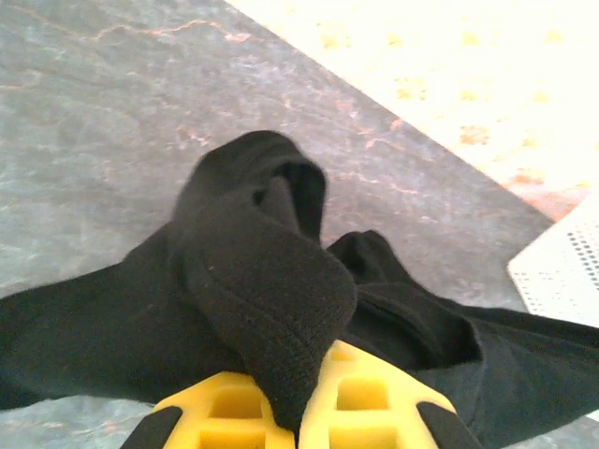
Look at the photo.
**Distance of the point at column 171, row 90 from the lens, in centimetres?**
42.8 cm

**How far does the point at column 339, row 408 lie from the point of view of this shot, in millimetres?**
71 mm

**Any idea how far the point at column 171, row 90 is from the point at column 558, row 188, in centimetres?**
66.8 cm

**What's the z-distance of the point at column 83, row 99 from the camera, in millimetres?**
381 mm

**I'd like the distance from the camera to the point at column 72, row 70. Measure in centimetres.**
38.3 cm

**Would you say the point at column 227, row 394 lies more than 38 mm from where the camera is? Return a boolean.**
true

